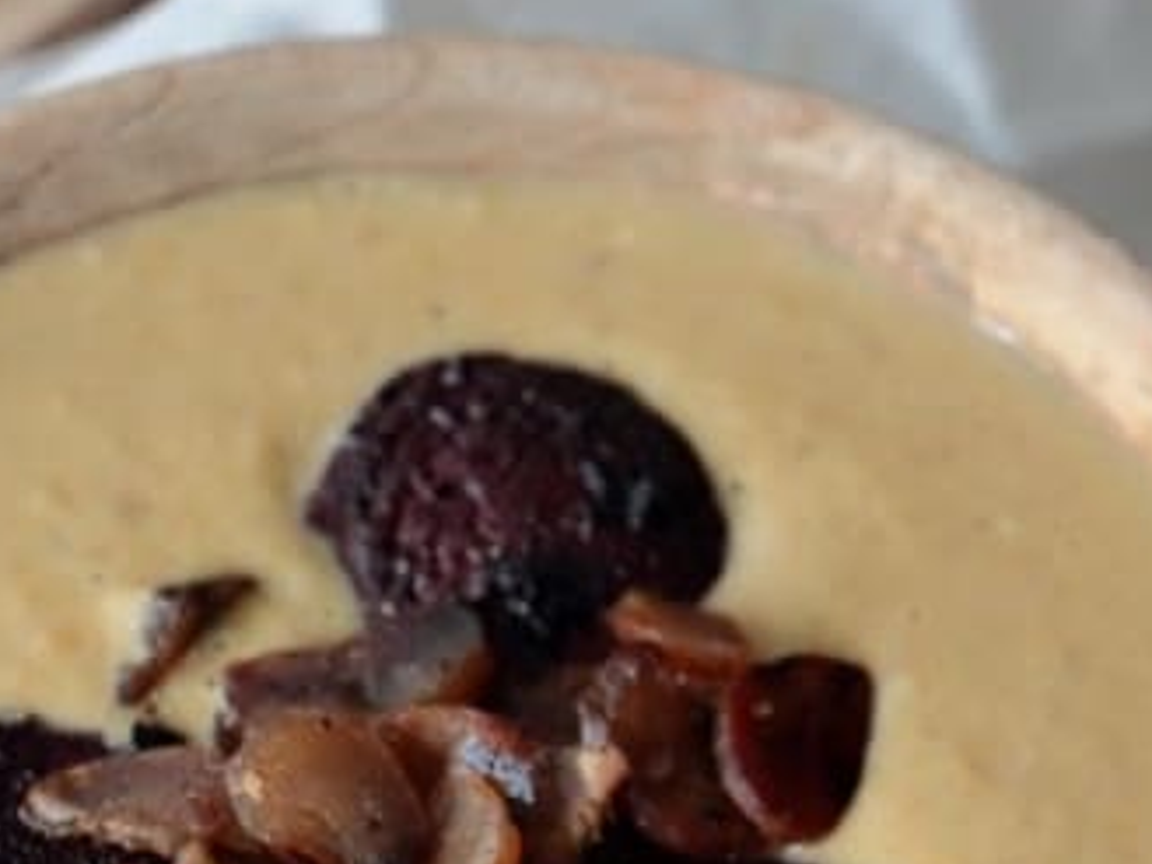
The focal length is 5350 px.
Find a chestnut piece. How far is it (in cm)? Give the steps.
Pixel: (667, 753)
Edges: (614, 652), (723, 858)
Apparent span = sqrt((723 - 614)^2 + (858 - 652)^2) = 233 px
True span ≈ 1.8 cm
Depth = focal length * true span / apparent span = 5350 * 1.8 / 233 = 41.3 cm
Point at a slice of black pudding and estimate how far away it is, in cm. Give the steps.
Pixel: (516, 498)
Edges: (320, 477), (726, 522)
Apparent span = sqrt((726 - 320)^2 + (522 - 477)^2) = 408 px
True span ≈ 3.3 cm
Depth = focal length * true span / apparent span = 5350 * 3.3 / 408 = 43.3 cm
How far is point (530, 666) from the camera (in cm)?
42.5
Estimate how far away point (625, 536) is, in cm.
43.0
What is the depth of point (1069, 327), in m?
0.45
